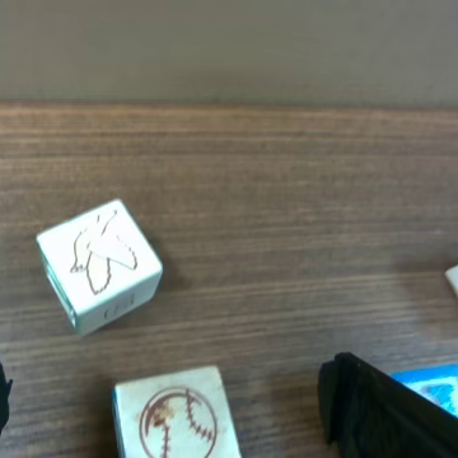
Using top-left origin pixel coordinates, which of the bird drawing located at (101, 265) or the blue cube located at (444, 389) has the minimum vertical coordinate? The bird drawing
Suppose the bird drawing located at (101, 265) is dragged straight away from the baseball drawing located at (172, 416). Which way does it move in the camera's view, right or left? Left
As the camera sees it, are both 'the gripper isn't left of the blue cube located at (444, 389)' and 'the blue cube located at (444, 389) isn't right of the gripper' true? No
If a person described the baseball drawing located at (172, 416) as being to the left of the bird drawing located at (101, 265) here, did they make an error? Yes
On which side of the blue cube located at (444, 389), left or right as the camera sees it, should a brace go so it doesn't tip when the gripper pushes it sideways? Right
